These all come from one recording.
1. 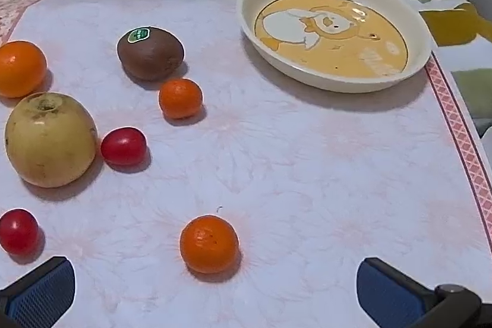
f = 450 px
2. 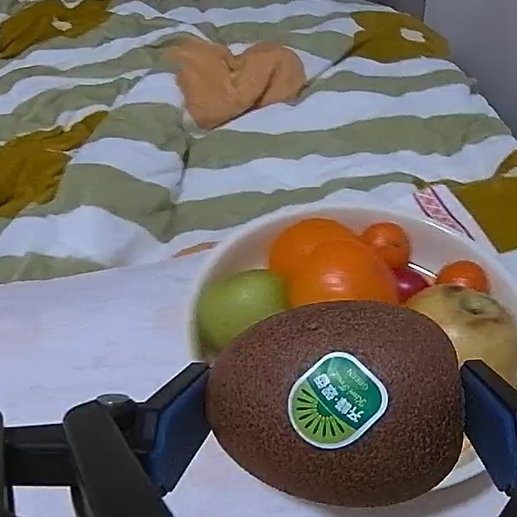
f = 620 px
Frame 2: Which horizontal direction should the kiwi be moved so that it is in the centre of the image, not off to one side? Left.
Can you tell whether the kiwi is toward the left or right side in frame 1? Left.
